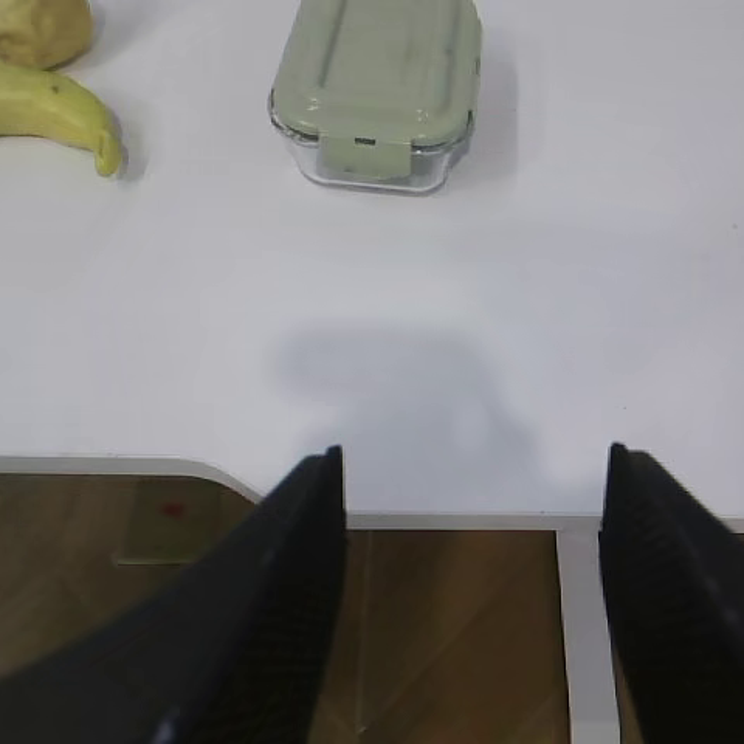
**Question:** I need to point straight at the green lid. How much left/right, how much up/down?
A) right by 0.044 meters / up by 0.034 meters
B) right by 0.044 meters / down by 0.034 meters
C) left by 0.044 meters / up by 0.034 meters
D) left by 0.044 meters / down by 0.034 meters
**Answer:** C

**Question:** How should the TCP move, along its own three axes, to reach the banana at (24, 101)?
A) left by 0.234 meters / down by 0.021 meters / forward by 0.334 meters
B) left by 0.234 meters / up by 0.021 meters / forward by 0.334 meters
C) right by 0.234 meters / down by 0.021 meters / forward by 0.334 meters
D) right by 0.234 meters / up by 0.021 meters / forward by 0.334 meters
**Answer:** B

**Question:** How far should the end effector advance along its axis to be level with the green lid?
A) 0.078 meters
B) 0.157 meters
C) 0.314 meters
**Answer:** C

